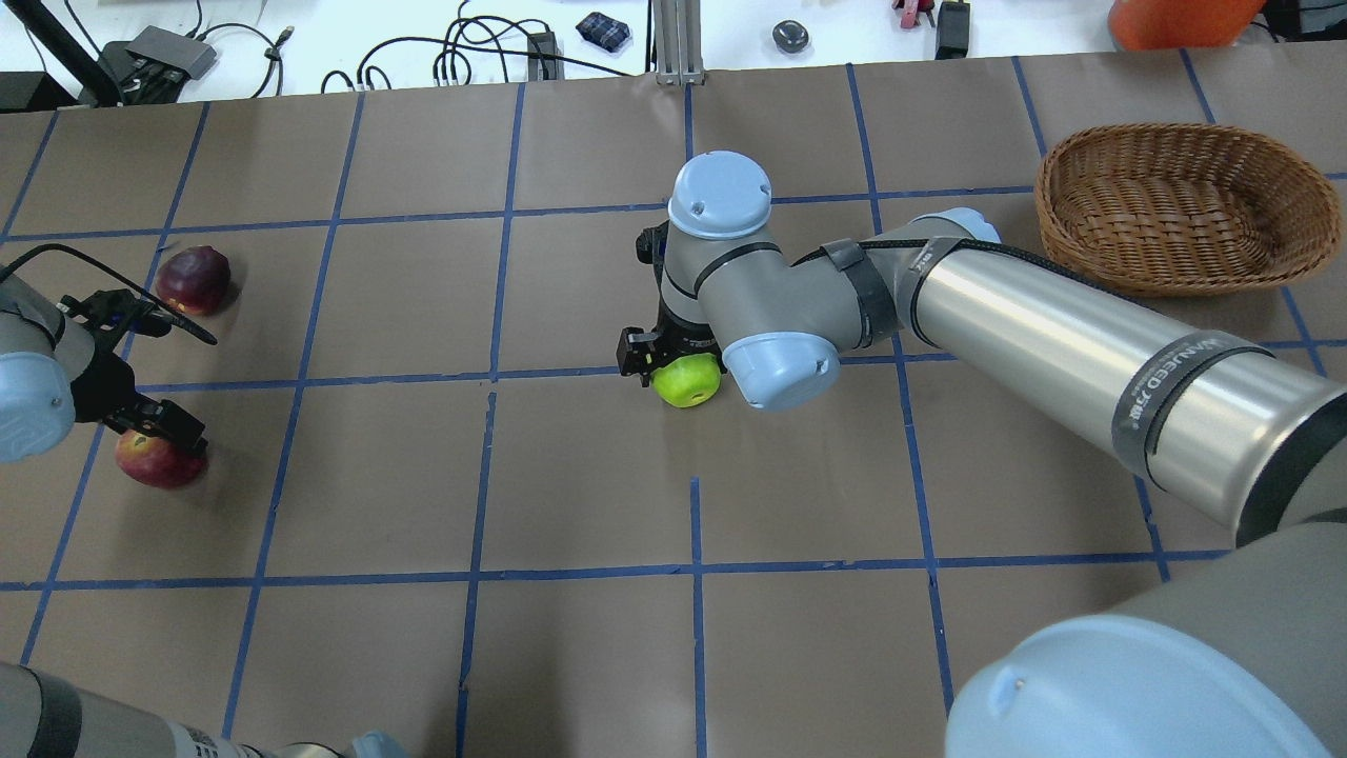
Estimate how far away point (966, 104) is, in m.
1.032
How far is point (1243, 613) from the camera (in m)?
0.204
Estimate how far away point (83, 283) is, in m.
0.990
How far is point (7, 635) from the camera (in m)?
0.798
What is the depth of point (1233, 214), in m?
0.913
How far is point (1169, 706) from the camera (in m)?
0.186
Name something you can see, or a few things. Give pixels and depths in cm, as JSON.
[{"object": "grey computer mouse", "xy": [790, 36], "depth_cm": 119.5}, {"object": "black power adapter", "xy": [953, 18], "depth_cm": 117.9}, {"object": "aluminium frame post", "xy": [677, 24], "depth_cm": 97.3}]
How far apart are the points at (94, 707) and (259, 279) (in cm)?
73.9
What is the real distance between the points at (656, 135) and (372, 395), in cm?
51.8
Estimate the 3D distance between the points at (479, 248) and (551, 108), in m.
0.253
